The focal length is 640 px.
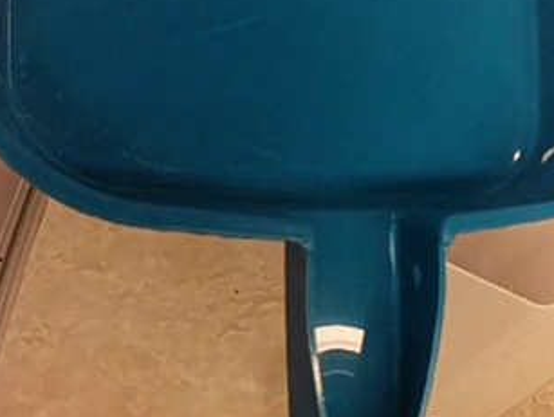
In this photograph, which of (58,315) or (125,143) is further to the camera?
(58,315)

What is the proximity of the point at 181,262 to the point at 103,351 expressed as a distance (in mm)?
113

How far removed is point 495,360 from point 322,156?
0.218 metres

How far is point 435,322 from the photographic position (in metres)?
0.087

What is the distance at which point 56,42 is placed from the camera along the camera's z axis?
0.088 m

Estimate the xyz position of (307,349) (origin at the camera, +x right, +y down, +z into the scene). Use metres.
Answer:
(0.004, 0.019, 0.085)

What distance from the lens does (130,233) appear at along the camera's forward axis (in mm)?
603

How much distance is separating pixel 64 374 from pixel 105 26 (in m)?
0.468

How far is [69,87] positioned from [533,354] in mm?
265

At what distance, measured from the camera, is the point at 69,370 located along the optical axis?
0.504 m

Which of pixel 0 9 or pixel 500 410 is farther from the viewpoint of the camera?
pixel 500 410

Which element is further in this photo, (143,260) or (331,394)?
(143,260)

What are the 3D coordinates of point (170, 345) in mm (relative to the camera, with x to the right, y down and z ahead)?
(-91, 117, 530)

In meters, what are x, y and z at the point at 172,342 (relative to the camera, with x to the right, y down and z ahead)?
(-0.090, 0.114, 0.534)

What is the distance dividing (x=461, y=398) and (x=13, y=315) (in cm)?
38.9

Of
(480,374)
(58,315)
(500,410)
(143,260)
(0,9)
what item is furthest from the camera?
(143,260)

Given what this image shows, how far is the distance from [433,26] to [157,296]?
1.575 ft

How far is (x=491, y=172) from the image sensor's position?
116 millimetres

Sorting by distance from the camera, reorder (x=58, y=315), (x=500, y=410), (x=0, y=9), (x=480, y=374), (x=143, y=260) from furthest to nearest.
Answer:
(x=143, y=260)
(x=58, y=315)
(x=500, y=410)
(x=480, y=374)
(x=0, y=9)

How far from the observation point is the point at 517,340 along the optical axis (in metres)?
0.264

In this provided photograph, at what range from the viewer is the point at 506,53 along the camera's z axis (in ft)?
0.394

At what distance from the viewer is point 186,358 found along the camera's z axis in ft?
1.719

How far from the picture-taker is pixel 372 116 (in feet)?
0.357
